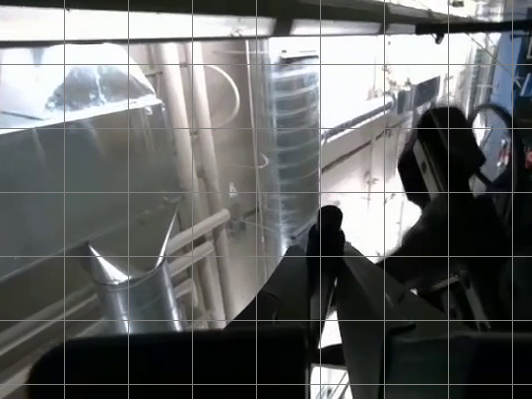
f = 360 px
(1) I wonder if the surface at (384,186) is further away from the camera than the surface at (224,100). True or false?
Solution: True.
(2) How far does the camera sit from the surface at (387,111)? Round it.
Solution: About 13 feet.
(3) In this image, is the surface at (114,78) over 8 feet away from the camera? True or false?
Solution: False.
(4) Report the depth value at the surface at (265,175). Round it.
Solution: About 9 feet.
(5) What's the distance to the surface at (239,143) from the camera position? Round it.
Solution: About 9 feet.
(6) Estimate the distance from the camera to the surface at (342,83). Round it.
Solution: About 11 feet.
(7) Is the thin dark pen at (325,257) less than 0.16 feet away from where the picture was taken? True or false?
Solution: False.
